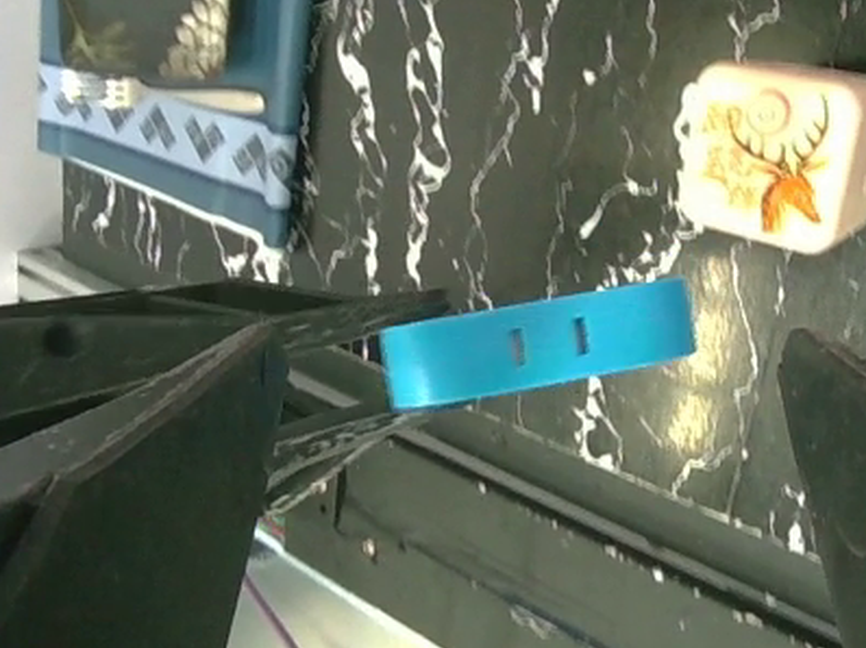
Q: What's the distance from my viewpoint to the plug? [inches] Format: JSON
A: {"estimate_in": 6.4}
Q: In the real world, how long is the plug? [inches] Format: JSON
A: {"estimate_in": 2.4}
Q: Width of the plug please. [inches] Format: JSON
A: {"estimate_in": 0.6}
